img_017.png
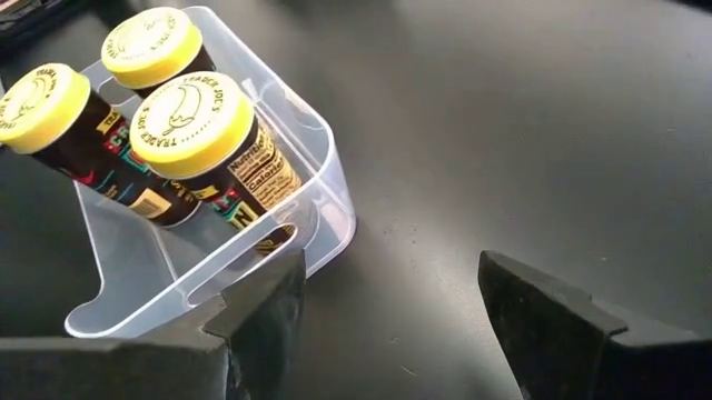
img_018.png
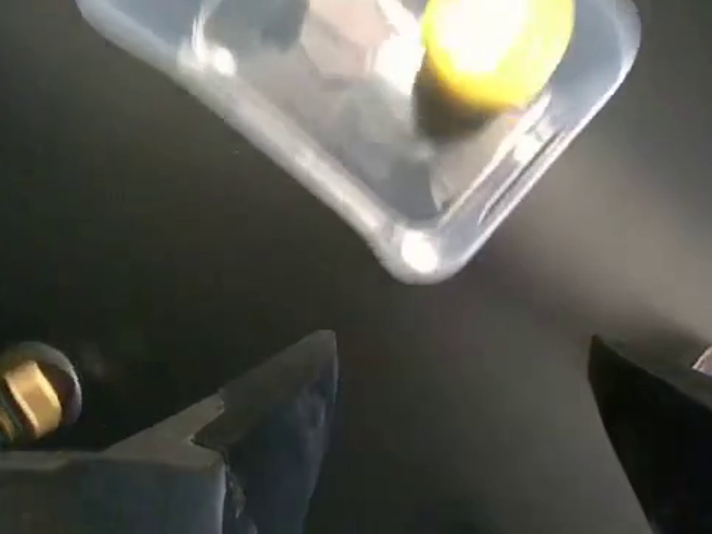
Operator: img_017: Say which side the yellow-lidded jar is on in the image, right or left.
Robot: left
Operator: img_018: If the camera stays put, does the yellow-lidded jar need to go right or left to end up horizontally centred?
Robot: left
